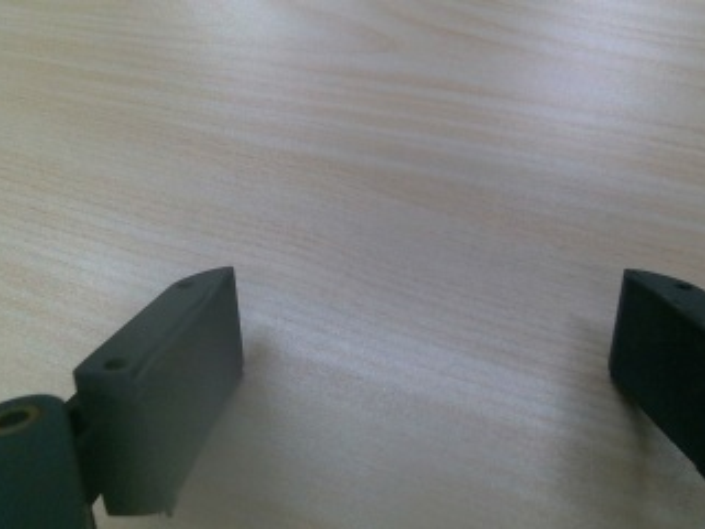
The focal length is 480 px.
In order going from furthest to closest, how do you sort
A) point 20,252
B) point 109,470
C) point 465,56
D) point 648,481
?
point 465,56 > point 20,252 > point 648,481 > point 109,470

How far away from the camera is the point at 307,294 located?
111 mm

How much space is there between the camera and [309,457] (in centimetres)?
9.4

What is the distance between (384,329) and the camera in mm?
106

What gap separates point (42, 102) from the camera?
0.147 m

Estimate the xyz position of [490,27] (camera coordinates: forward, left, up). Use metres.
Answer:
(0.154, -0.045, 0.078)

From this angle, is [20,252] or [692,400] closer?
[692,400]

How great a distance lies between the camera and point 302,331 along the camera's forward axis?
10.7cm

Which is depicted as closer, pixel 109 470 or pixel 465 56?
pixel 109 470

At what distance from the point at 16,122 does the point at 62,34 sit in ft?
0.130

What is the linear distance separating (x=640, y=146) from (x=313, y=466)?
0.118 meters

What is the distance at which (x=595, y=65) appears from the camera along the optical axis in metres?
0.143

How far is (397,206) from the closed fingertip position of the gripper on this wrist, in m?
0.024

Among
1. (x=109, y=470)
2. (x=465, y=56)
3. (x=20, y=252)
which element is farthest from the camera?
(x=465, y=56)

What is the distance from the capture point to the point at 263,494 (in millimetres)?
92

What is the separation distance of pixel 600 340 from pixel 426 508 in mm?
51

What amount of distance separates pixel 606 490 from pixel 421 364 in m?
0.042

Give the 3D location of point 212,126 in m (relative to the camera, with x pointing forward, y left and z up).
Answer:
(0.139, 0.039, 0.039)

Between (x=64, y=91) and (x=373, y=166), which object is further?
(x=64, y=91)

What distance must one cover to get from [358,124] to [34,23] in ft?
0.389

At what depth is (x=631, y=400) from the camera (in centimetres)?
9.5

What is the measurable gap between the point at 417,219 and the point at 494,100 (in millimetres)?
49

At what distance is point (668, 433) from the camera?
0.073m

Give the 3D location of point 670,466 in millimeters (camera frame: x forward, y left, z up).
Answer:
(89, -62, -39)

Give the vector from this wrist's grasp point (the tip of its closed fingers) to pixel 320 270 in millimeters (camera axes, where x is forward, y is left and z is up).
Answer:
(3, 24, 5)

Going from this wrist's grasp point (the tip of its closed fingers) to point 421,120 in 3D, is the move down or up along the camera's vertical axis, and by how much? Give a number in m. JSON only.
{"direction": "up", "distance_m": 0.048}

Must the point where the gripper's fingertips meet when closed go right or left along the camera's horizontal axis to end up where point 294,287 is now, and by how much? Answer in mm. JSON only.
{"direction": "left", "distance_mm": 30}
